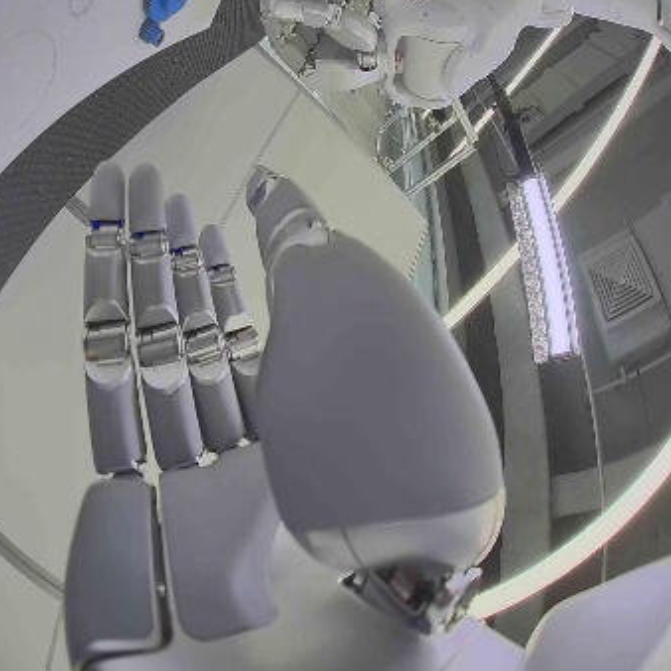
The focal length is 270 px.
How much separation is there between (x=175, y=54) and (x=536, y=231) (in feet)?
2.62

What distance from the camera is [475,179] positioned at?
2.65 metres

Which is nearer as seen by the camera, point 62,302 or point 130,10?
point 130,10

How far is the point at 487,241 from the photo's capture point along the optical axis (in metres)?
2.42

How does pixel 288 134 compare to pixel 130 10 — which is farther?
pixel 288 134

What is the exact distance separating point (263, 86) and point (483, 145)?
279.2 centimetres

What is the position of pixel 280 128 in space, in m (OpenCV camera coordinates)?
(-0.230, -0.738, 1.028)

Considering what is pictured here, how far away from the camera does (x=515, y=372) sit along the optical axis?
6.655 ft

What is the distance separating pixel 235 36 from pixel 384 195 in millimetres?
1129

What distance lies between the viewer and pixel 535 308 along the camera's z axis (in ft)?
1.79

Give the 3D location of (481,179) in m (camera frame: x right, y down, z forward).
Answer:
(1.680, -1.310, 2.578)

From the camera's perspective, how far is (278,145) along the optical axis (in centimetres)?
105.4

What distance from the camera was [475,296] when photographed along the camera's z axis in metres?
1.71

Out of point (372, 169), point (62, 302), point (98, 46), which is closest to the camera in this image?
point (98, 46)

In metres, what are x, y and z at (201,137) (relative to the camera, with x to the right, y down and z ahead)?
(-0.531, -0.628, 0.861)

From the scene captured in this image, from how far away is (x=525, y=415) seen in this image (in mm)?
1867

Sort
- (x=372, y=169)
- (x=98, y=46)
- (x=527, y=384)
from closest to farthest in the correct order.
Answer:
(x=98, y=46)
(x=372, y=169)
(x=527, y=384)

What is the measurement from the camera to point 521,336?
6.717ft

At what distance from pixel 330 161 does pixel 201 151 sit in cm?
61.3

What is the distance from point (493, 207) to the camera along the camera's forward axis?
2406 millimetres

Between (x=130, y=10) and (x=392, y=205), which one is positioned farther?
(x=392, y=205)

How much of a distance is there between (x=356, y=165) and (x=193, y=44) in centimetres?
111.1

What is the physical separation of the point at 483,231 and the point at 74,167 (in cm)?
301.0
